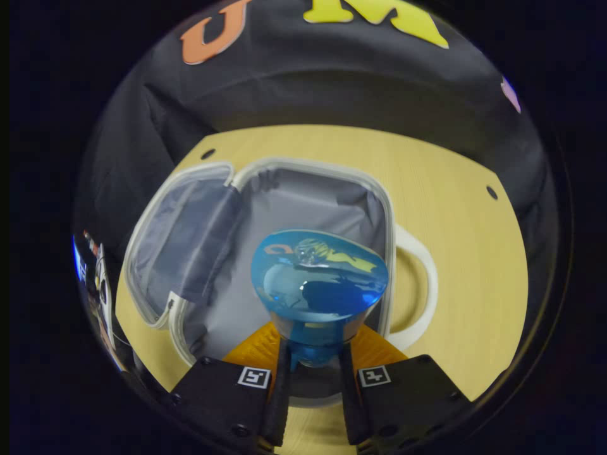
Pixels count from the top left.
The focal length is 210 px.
In this image, which is closer: the spot at column 431, row 198 or the spot at column 177, row 167?
(A) the spot at column 177, row 167
(B) the spot at column 431, row 198
Answer: B
Please verify whether the lens is less than 400 millimeters from the spot at column 262, row 137.
(A) Yes
(B) No
Answer: B
The spot at column 212, row 100 is less than 1000 millimeters from camera, true?
(A) No
(B) Yes
Answer: B
Estimate depth: the spot at column 167, row 117.
(A) 270 millimeters
(B) 413 millimeters
(C) 177 millimeters
(D) 116 millimeters
Answer: B
Quick one: depth of the spot at column 201, row 133?
(A) 837 millimeters
(B) 516 millimeters
Answer: B
